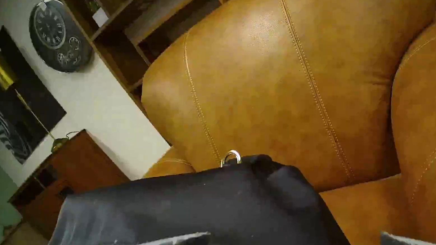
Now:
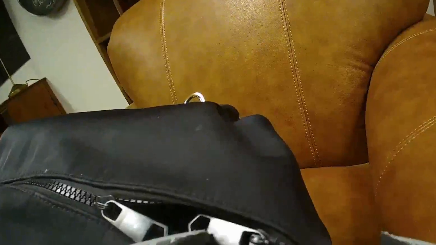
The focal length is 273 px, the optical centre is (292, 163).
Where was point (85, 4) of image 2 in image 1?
[110, 56]
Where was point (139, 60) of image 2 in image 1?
[172, 109]
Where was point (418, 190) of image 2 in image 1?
out of view
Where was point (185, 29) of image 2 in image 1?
[209, 74]
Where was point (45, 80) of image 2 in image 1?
[84, 132]
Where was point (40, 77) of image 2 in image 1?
[80, 129]
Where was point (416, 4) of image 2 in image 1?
[423, 10]
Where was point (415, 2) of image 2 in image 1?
[422, 9]
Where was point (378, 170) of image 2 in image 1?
[411, 186]
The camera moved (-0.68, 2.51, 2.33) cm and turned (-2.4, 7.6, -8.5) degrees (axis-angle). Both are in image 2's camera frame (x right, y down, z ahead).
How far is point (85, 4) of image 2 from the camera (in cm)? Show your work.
In image 1: (110, 56)
Lens distortion: too large to triangulate
Depth by eye: about 134.8 cm
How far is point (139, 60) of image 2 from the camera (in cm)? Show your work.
In image 1: (172, 109)
Lens distortion: too large to triangulate
Depth by eye: about 62.1 cm
